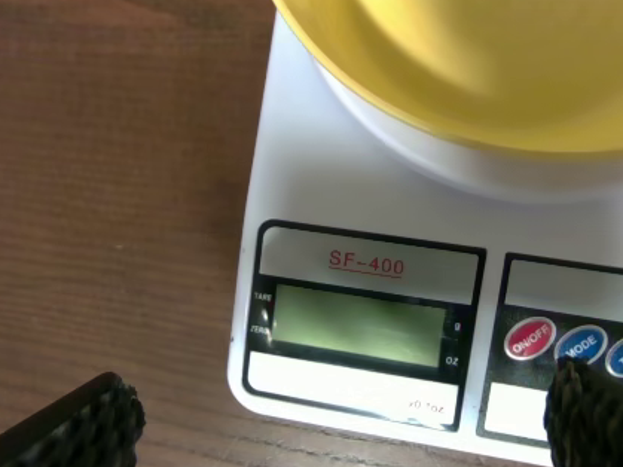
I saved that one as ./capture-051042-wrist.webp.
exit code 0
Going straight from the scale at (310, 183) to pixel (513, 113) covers 61 mm.
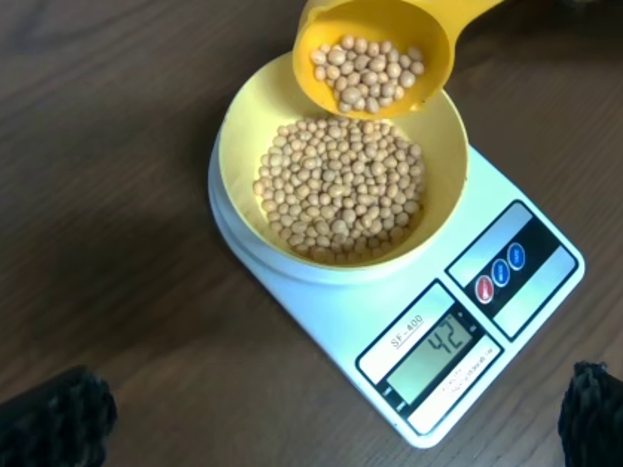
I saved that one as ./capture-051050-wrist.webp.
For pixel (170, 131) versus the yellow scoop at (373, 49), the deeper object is pixel (170, 131).
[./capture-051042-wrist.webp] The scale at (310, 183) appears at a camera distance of 147 mm.
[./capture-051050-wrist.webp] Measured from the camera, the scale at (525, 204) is 291 mm away.
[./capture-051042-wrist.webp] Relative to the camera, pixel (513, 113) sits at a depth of 120 mm.
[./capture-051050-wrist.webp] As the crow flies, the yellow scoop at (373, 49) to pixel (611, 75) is 252 mm.
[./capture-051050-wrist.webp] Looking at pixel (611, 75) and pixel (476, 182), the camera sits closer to pixel (476, 182).
